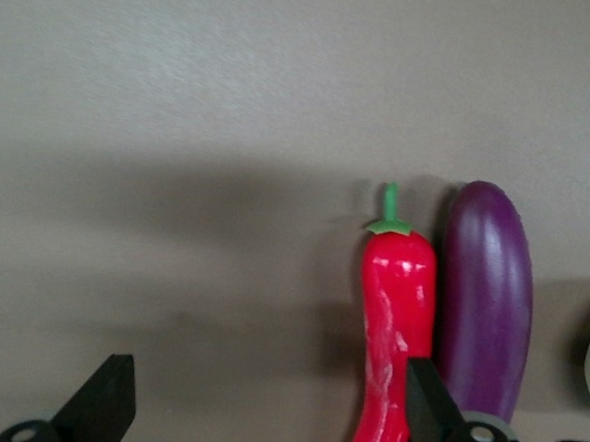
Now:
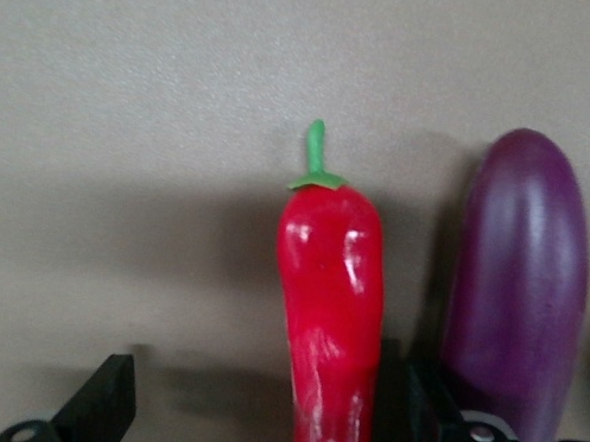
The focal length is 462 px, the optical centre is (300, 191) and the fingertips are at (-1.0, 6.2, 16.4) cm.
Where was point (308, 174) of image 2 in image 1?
[383, 220]
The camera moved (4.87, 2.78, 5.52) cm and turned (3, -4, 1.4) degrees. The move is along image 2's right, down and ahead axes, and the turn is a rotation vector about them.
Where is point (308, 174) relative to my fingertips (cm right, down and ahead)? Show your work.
In image 1: (383, 220)
Lens distortion: small
Without the rotation = (383, 220) rotated by (-3, 4, -1.4) degrees = (418, 243)
Parallax in x = 418 - 308 = 110 px
Pixels from centre = 418 - 300 = 118 px
Depth = (focal length · move right - pixels from centre · move ahead) / parallax = (462 · 4.87 - 118 · 5.52) / 110 = (2249.94 - 651.36) / 110 = 1598.58 / 110 = 14.5 cm
Right of the camera = (x - centre x) · depth / focal length = (308 - 300) · 14.5 / 462 = 0.3 cm
Down from the camera = (y - centre y) · depth / focal length = (174 - 191) · 14.5 / 462 = -0.5 cm
Offset = (right, down, depth) - fingertips = (0.3, -0.5, 14.5) - (-1.0, 6.2, 16.4) = (1.3, -6.7, -1.9) cm
Between the fingers? no
